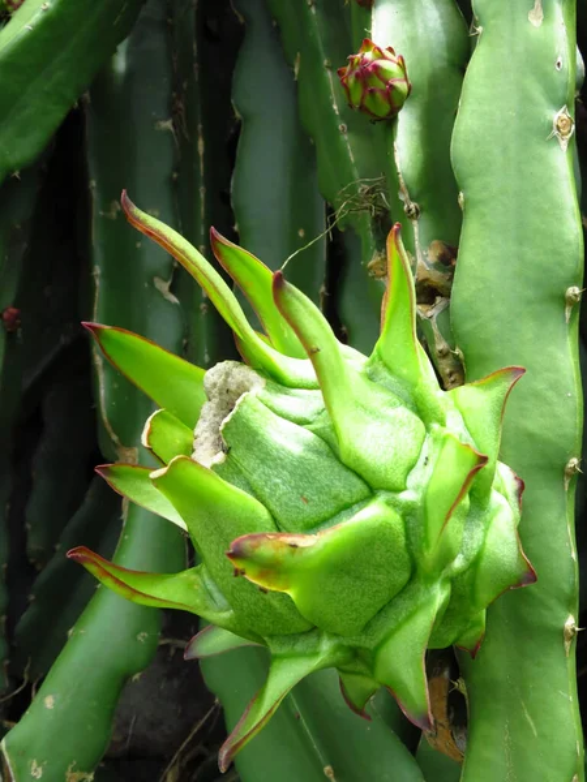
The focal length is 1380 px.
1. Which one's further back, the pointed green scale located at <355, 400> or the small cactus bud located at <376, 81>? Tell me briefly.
The small cactus bud.
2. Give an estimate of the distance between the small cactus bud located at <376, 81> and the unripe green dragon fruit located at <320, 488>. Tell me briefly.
Looks like 14.7 cm.
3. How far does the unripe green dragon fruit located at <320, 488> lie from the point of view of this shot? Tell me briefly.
Around 31.9 cm.
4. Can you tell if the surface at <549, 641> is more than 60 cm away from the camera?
No.
